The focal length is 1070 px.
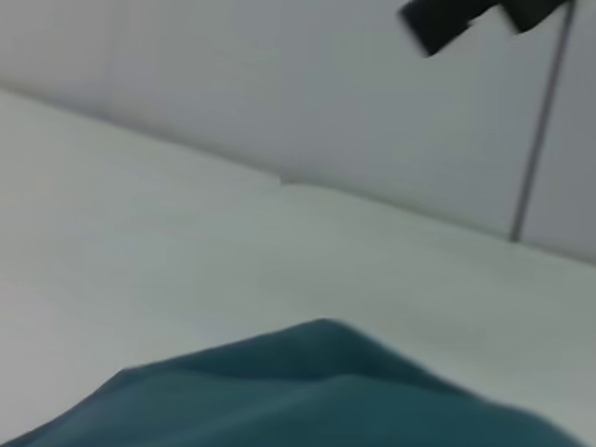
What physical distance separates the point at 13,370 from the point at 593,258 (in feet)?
1.461

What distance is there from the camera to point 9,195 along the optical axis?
67.4 cm

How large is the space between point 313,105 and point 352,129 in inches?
1.50

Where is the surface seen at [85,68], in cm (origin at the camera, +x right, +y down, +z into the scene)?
(-18.4, -13.5, 93.3)

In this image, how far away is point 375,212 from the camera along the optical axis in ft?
2.590

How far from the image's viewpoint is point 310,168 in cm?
84.5

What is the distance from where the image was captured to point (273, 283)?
600 millimetres

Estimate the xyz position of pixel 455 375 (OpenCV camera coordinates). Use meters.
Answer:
(0.075, 0.073, 0.518)

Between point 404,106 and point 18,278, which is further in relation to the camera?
point 404,106

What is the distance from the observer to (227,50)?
86.3cm

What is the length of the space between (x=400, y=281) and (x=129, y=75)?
37.5 centimetres

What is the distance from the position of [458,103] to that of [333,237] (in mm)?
151

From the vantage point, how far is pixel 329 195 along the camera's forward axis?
32.02 inches

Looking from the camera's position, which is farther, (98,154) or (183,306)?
(98,154)

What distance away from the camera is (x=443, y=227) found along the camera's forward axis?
2.569 ft

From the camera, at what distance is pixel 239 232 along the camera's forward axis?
0.683 m

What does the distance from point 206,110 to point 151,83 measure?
0.189 ft

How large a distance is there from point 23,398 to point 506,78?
1.494 feet

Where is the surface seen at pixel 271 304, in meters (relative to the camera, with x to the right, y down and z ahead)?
(-0.014, 0.043, 0.566)

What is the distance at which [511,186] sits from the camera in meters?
0.768
